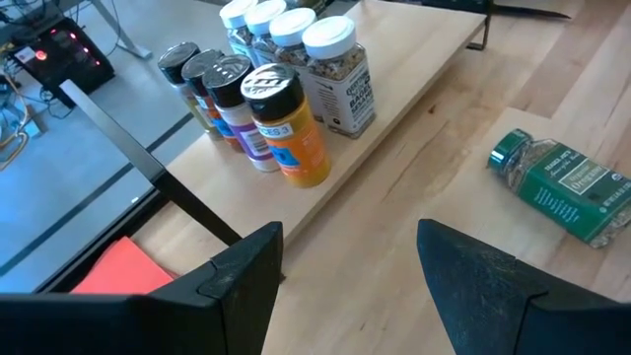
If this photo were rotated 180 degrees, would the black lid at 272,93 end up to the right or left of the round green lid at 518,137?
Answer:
right
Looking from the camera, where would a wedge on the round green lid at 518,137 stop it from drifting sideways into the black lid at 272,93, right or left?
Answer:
left
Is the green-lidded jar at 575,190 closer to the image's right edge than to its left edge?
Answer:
yes
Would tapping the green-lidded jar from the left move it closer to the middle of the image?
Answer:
no
